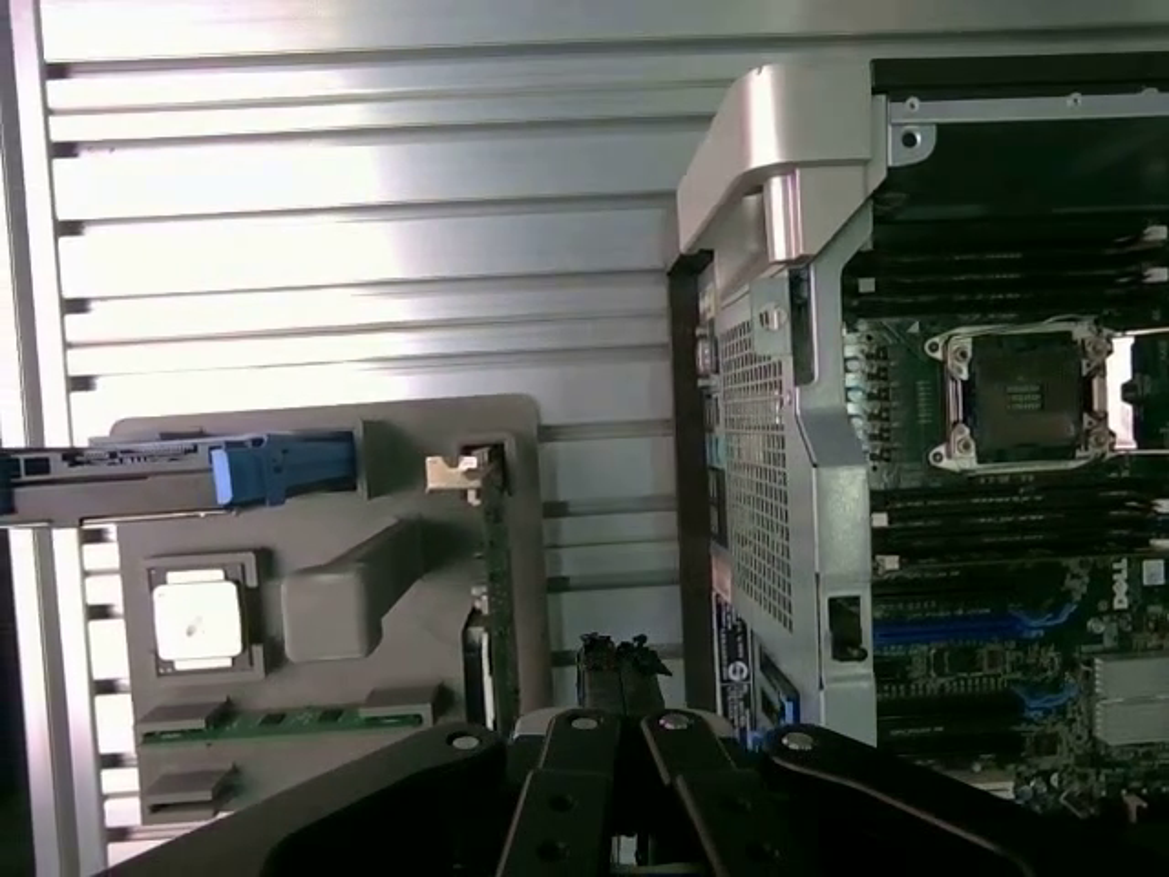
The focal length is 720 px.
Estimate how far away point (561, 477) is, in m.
0.38
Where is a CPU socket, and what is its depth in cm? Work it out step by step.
Position in the image: (1025, 384)
Opposite edges: (945, 399), (1105, 394)
Span in the image = √((1105 − 945)² + (399 − 394)²) = 160 px
Actual span ≈ 8.2 cm
Depth = focal length × actual span / span in the image = 720 × 8.2 / 160 = 36.9 cm
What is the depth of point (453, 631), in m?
0.37
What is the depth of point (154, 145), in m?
0.37
